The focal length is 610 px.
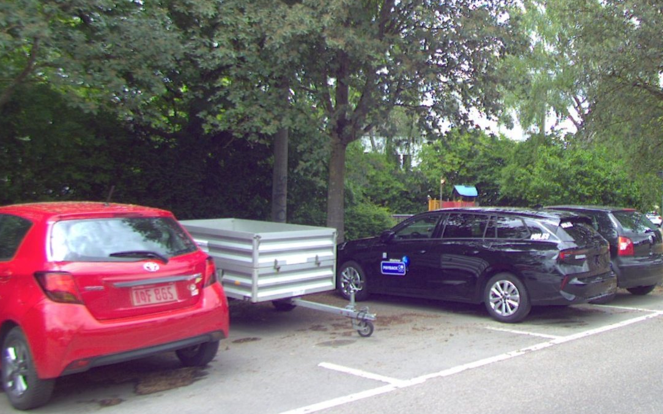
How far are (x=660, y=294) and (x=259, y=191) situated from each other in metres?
10.3

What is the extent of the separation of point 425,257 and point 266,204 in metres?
8.42

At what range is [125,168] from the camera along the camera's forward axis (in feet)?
46.7

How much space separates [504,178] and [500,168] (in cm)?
239

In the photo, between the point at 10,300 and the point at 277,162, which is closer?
the point at 10,300

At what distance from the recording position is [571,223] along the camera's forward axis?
7453 millimetres

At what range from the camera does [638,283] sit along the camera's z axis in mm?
8497

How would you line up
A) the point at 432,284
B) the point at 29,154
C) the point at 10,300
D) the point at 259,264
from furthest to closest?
1. the point at 29,154
2. the point at 432,284
3. the point at 259,264
4. the point at 10,300

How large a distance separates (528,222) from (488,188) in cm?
2906

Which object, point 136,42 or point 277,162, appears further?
point 277,162

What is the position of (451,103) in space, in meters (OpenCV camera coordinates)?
(2.59, -2.13, 12.76)

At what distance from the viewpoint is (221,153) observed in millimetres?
16183

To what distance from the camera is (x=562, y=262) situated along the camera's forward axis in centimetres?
716

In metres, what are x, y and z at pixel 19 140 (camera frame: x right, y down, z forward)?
(-6.47, -1.37, 13.53)

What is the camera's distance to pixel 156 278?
5153 mm

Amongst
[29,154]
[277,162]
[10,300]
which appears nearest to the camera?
[10,300]

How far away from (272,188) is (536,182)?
11988mm

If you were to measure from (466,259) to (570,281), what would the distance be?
137 centimetres

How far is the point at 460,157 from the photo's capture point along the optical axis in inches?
1305

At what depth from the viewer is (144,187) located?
14.8 metres

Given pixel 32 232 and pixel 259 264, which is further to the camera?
pixel 259 264

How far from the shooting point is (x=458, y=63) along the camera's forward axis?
1016 cm

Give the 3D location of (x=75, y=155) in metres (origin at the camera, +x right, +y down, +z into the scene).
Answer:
(-5.43, -1.08, 13.70)
